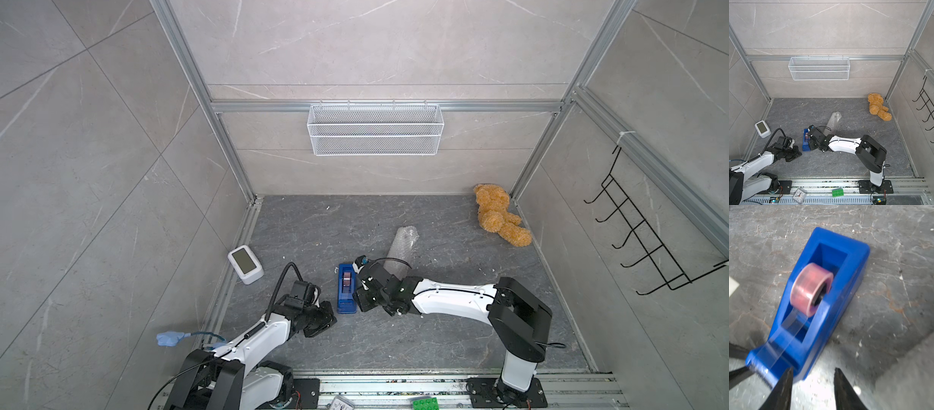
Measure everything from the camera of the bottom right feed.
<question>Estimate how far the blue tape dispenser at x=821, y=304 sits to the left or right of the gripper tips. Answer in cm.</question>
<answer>0.5 cm to the right</answer>
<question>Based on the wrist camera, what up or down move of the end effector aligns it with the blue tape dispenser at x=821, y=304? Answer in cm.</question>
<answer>4.6 cm up</answer>
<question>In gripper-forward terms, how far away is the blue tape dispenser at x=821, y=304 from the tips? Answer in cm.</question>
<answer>~2.7 cm</answer>
